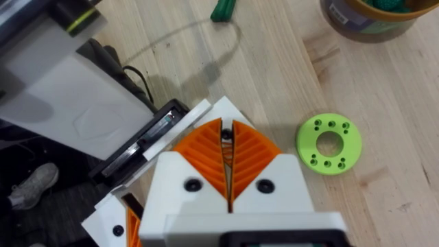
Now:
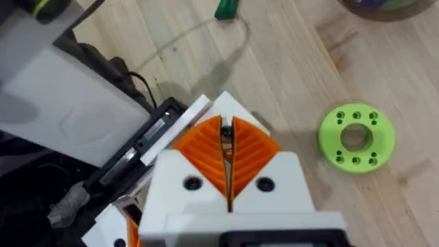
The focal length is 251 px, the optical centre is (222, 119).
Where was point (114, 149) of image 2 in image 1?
[118, 144]
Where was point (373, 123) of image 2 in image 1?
[345, 132]
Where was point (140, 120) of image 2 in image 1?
[144, 119]
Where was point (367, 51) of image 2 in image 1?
[345, 67]
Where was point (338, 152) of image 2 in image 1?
[313, 155]
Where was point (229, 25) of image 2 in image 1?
[223, 28]
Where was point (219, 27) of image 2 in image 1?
[213, 29]
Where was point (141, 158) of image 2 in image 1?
[144, 154]
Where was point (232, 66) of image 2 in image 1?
[223, 67]
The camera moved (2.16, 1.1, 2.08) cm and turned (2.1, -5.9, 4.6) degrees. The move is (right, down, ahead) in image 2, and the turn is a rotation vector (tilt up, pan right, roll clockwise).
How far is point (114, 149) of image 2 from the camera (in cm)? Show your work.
Same point in image 1: (118, 144)
Lens distortion: small
Without the rotation = (118, 144) rotated by (-2.1, 5.9, -4.6) degrees = (149, 159)
Parallax in x = 149 - 114 = 35 px
Pixels from centre = 149 - 222 = -73 px
Depth = (focal length * move right - pixels from centre * move ahead) / parallax = (251 * 2.16 - (-73) * 2.08) / 35 = (542.16 - (-151.84)) / 35 = 694 / 35 = 19.8 cm
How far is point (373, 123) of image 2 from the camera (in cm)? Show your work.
Same point in image 1: (345, 132)
Lens distortion: small
Without the rotation = (345, 132) rotated by (-2.1, 5.9, -4.6) degrees = (380, 131)
Parallax in y = 131 - 123 = 8 px, too small to triangulate
Depth ≈ 32.4 cm
